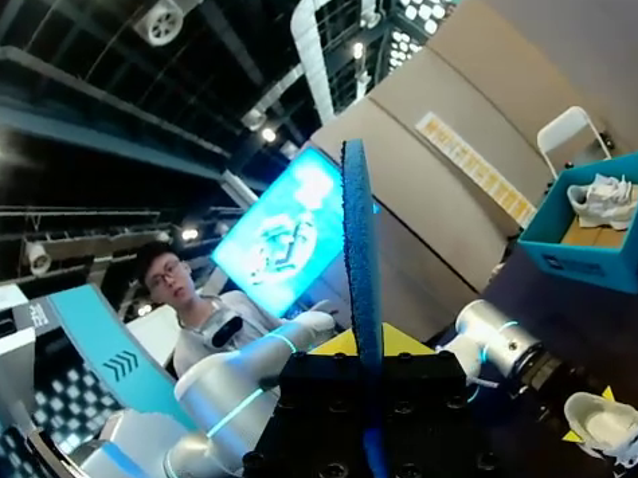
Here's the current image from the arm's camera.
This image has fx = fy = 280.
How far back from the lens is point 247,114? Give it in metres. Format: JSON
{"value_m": 6.11}
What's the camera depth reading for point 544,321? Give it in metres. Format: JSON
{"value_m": 0.51}
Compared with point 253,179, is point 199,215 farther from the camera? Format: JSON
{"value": false}
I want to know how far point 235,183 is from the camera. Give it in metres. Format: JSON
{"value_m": 6.83}
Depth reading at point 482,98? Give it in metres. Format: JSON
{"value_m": 1.99}
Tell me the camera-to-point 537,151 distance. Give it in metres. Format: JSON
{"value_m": 1.93}
